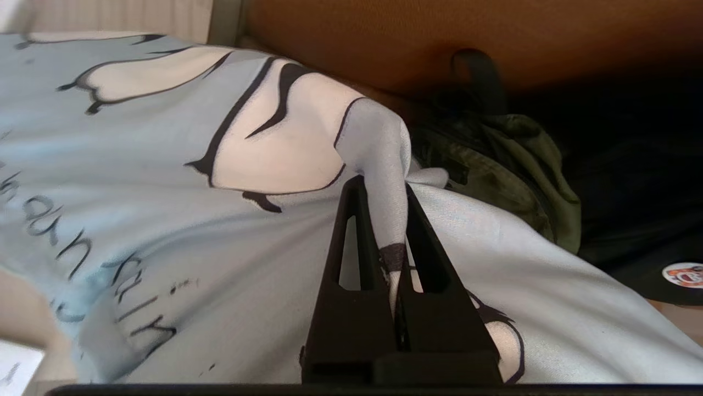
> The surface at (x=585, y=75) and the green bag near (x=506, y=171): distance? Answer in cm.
12.1 cm
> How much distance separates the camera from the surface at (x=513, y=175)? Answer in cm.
36.2 cm
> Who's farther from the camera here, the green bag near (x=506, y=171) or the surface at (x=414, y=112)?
the surface at (x=414, y=112)
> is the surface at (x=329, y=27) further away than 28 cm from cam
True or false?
true
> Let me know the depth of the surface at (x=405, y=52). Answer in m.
0.382 m
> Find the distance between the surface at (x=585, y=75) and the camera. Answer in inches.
13.7 in
